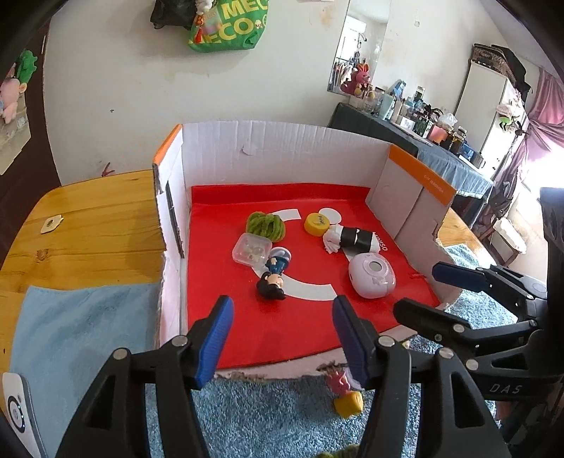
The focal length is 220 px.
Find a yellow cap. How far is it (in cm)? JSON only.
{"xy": [317, 223], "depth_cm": 25.0}
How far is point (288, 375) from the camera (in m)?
0.108
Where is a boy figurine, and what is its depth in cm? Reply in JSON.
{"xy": [273, 278], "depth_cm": 17.4}
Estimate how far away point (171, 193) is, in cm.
15.3
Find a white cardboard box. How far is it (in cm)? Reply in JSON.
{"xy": [275, 152], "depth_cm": 23.9}
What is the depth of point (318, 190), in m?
0.288
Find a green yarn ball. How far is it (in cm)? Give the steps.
Pixel: (266, 226)
Endpoints: (247, 218), (285, 232)
Size in pixels = √((285 - 247)² + (232 - 218)²) = 40 px
Real size ≈ 4.1 cm
Distance = focal length × real size / size in pixels = 220 × 4.1 / 40 = 22.5 cm
